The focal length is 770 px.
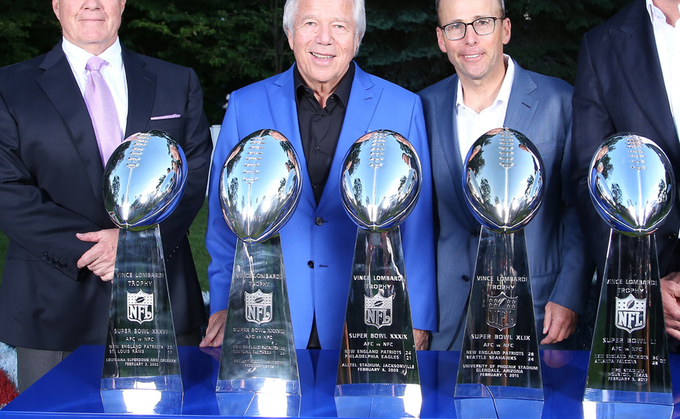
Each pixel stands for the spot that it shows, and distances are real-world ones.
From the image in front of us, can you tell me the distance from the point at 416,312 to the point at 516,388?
1.81 ft

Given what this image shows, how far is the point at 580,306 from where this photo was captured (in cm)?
236

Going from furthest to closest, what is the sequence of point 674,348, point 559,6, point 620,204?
1. point 559,6
2. point 674,348
3. point 620,204

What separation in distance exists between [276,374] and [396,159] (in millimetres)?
543

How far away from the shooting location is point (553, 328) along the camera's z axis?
234cm

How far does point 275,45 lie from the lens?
1571 cm

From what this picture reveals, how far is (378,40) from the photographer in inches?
571

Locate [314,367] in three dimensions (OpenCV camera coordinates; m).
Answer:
(-0.06, 0.39, 1.91)

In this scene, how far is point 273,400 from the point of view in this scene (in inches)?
66.7

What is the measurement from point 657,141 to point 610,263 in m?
0.66

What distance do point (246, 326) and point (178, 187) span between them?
0.34m

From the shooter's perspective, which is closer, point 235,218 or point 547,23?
point 235,218

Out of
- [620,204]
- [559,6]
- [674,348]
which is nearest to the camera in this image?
[620,204]

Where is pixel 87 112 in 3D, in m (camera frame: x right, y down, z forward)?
(-0.78, -0.30, 2.39)

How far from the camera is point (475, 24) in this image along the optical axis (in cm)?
236

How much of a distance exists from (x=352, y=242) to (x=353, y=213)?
2.14ft

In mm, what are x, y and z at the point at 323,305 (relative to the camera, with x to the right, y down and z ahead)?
(-48, 280, 2292)

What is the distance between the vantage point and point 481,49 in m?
2.38

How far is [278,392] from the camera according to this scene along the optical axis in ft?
5.64

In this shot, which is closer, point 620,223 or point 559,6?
point 620,223

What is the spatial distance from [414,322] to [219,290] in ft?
1.89

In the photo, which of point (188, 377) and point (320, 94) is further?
point (320, 94)

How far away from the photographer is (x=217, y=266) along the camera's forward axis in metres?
2.29
